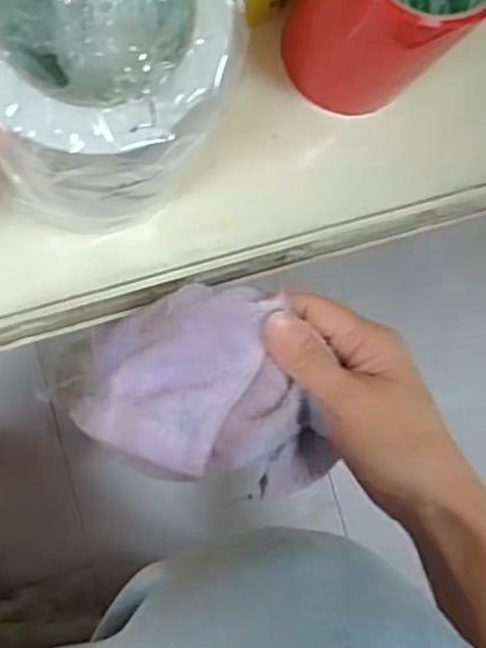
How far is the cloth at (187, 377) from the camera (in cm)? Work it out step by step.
Opposite edges: (69, 406), (314, 408)
Real size ≈ 13.5 cm
Size in pixels = √((314 − 69)² + (408 − 406)²) = 245 px
Focal length ≈ 700 px
Depth = focal length × real size / size in pixels = 700 × 13.5 / 245 = 38.6 cm
